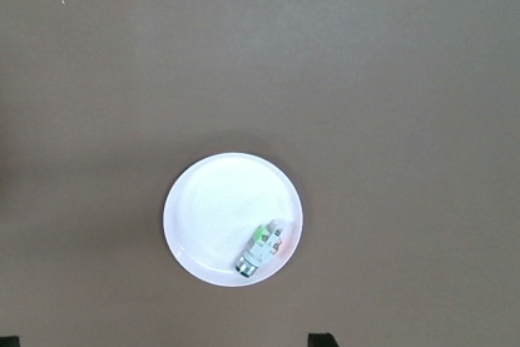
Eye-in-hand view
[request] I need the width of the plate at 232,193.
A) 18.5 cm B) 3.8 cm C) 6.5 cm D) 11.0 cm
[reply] A
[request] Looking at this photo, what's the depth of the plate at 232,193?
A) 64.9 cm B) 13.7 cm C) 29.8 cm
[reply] A
